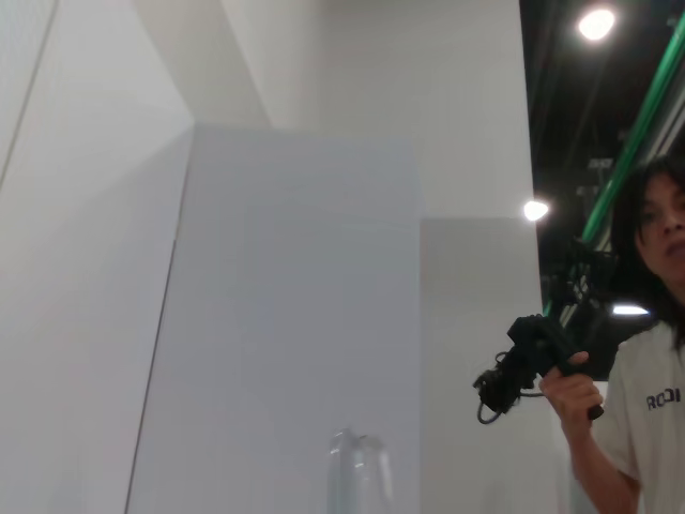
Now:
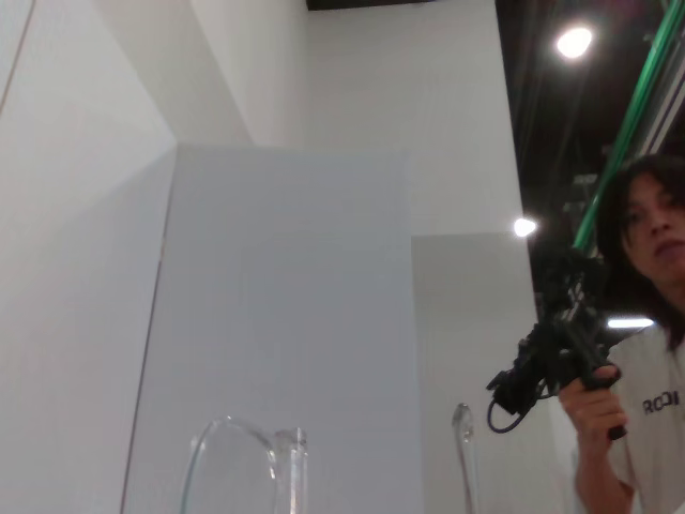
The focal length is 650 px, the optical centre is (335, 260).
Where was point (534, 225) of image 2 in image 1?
[545, 208]
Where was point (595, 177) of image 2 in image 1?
[610, 161]
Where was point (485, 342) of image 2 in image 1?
[489, 325]
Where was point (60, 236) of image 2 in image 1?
[81, 216]
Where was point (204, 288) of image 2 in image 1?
[217, 268]
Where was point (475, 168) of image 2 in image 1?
[489, 152]
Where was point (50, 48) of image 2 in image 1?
[76, 32]
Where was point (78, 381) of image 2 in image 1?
[95, 355]
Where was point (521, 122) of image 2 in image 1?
[539, 103]
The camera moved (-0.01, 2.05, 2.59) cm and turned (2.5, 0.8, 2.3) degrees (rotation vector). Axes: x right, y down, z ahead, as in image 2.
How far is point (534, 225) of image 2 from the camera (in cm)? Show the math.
In image 1: (545, 208)
Lens distortion: small
Without the rotation = (545, 208) rotated by (-2.5, -0.8, -2.3) degrees = (533, 228)
Parallax in y = 228 − 225 = 3 px, too small to triangulate
Estimated depth ≈ 527.5 cm
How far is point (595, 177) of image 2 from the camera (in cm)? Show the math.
In image 1: (610, 161)
Lens distortion: small
Without the rotation = (610, 161) rotated by (-2.5, -0.8, -2.3) degrees = (594, 180)
Parallax in y = 180 − 177 = 3 px, too small to triangulate
Estimated depth ≈ 488.8 cm
